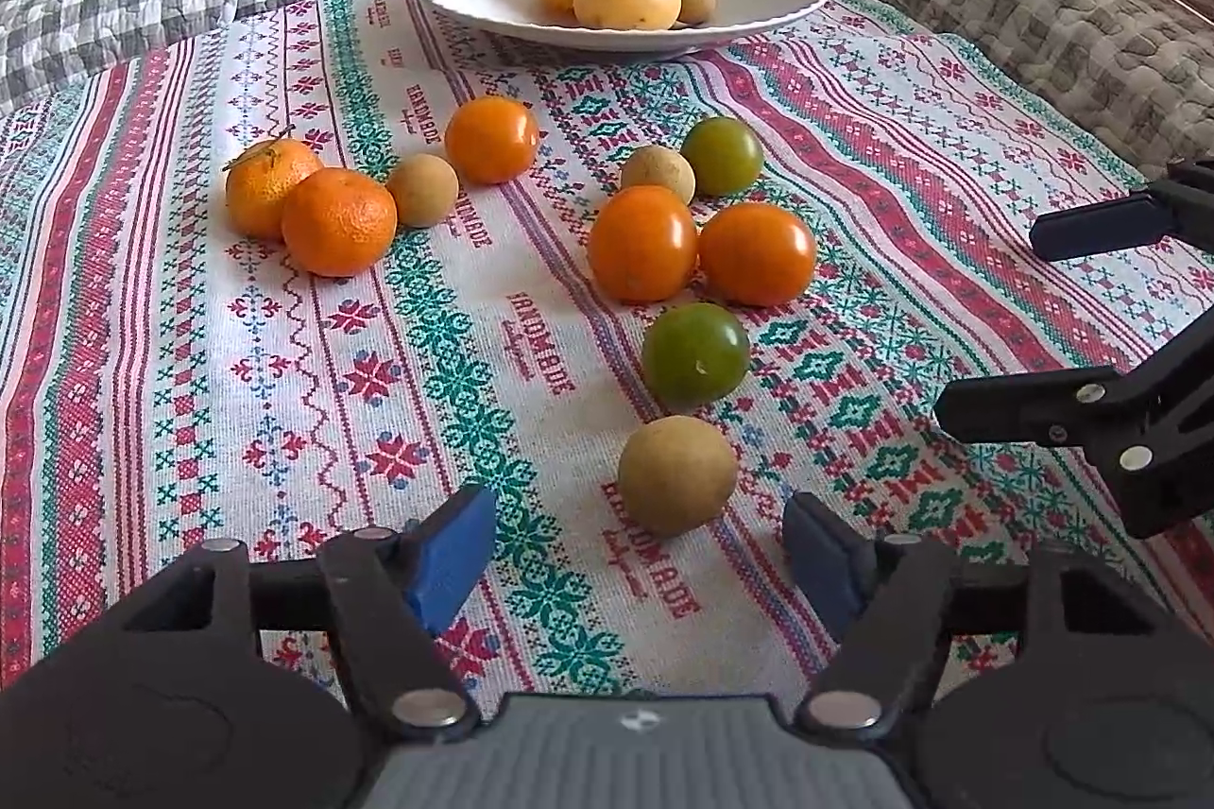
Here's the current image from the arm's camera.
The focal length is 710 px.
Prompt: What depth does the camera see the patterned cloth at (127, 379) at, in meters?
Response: 0.176 m.

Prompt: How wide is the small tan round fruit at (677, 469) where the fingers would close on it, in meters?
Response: I'd estimate 0.027 m.

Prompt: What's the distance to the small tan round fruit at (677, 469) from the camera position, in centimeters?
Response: 15.1 cm or so.

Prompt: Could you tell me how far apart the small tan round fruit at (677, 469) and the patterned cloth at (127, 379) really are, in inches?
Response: About 6.7 in apart.

